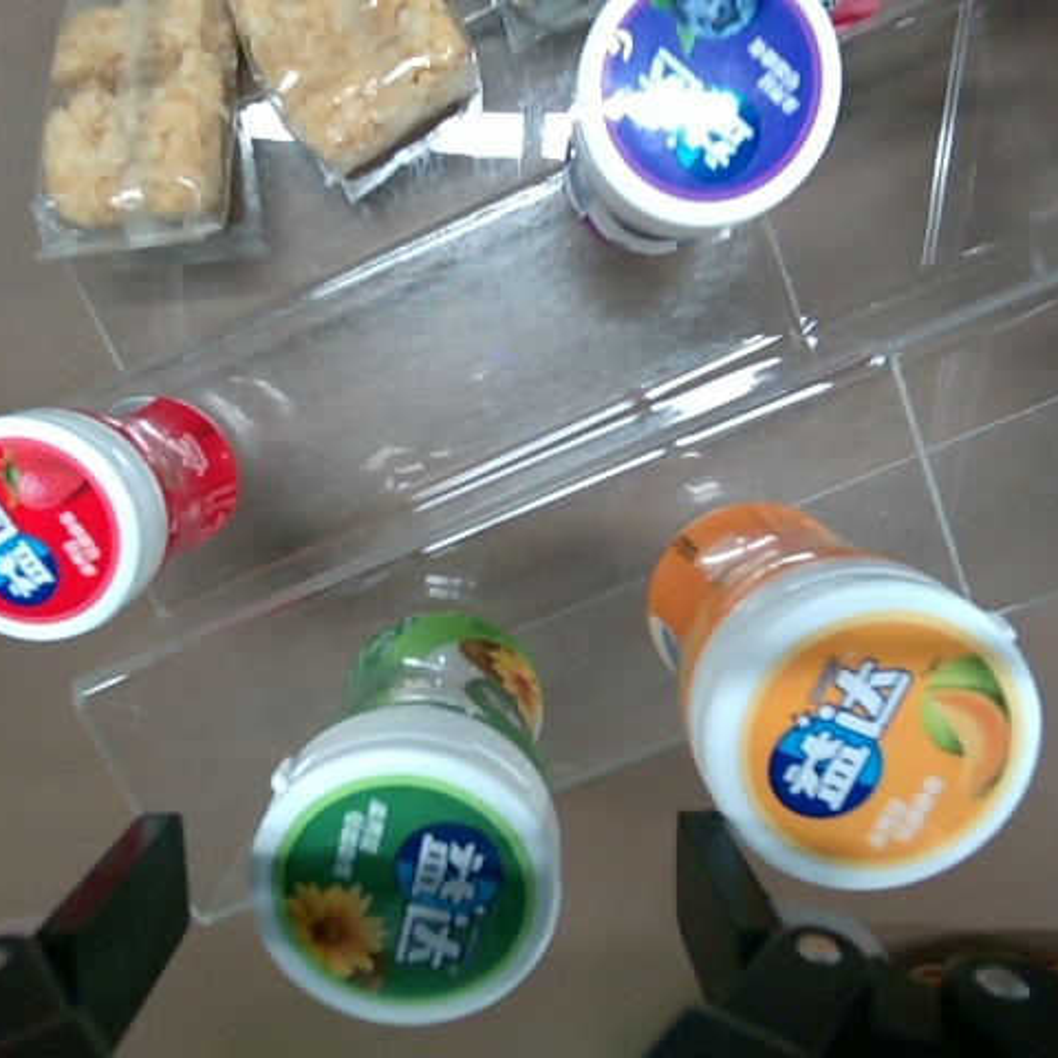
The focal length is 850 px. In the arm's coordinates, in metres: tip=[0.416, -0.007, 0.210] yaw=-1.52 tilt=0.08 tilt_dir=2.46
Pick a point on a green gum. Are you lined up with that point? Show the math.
Green gum: at (411, 871)
Going straight down, the gripper lands at: (439, 822)
Error right in the picture ≈ -0.003 m
Error up in the picture ≈ -0.002 m
Picture right, in the arm's axes = (cos(yaw), sin(yaw)) = (cos(-1.52), sin(-1.52)) = (0.051, -0.999)
Picture up, in the arm's axes = (-sin(yaw), cos(yaw)) = (0.999, 0.051)
Move = error right × picture right + error up × picture up = -0.003 × (0.051, -0.999) + (-0.002) × (0.999, 0.051) = (-0.002, 0.003) m
Goal = tip + move = (0.416, -0.007) + (-0.002, 0.003) = (0.414, -0.004) m
Distance to move = √((-0.002)² + 0.003²) = 0.004 m
Lined up (within 0.02 m)? 0.004 < 0.02, so yes
